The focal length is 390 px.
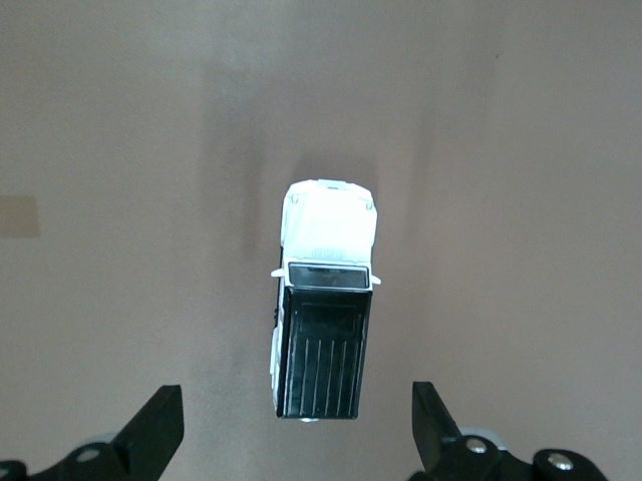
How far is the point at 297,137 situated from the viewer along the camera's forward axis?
0.220 m

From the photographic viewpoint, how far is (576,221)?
0.249m

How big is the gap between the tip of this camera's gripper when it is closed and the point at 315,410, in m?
0.040

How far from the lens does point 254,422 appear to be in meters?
0.250

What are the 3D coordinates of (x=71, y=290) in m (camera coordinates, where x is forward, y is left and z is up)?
(0.222, 0.145, -0.026)

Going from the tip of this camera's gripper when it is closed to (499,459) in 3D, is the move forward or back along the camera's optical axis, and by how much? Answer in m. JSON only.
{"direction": "back", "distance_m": 0.066}

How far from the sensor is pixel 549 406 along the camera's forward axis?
273mm

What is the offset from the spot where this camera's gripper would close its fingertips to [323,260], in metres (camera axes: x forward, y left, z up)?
(0.035, -0.010, 0.054)

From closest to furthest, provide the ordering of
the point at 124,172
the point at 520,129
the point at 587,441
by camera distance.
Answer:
the point at 124,172 → the point at 520,129 → the point at 587,441

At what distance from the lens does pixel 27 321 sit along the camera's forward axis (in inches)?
8.74

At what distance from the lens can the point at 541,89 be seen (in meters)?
0.230

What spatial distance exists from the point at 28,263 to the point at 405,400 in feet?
0.799

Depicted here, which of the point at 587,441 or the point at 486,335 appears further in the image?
the point at 587,441

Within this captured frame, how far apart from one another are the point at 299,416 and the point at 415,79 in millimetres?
194

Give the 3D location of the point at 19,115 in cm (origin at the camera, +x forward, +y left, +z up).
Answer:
(20.2, 16.0, 6.8)

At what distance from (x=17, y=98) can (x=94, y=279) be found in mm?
102

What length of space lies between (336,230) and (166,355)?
5.17 inches

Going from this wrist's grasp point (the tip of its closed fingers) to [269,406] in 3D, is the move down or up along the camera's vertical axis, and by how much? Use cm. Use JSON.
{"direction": "down", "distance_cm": 4.2}

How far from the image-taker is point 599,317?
0.264m

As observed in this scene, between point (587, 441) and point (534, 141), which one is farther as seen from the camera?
point (587, 441)

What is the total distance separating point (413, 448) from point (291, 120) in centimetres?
23.1

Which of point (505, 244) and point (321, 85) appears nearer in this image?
point (321, 85)

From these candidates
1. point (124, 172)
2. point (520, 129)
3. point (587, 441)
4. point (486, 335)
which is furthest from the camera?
point (587, 441)

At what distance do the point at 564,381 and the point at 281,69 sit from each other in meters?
0.278

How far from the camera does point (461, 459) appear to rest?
99 mm

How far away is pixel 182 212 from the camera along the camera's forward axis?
22.0 centimetres

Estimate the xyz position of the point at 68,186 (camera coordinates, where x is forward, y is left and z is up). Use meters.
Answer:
(0.211, 0.140, 0.032)
